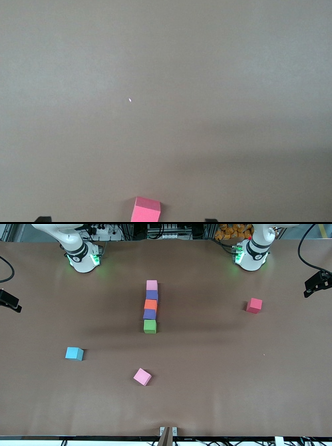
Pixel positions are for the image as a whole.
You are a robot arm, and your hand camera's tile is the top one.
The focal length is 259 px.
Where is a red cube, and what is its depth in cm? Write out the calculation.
Pixel: (145, 214)
Opposite edges: (132, 212), (159, 218)
Apparent size = sqrt((159 - 132)^2 + (218 - 212)^2) = 28 px
True size: about 6.3 cm
Depth = focal length * true size / apparent size = 259 * 6.3 / 28 = 58.3 cm
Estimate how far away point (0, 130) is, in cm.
62.9
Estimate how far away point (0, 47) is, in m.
0.601
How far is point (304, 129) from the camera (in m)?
0.625
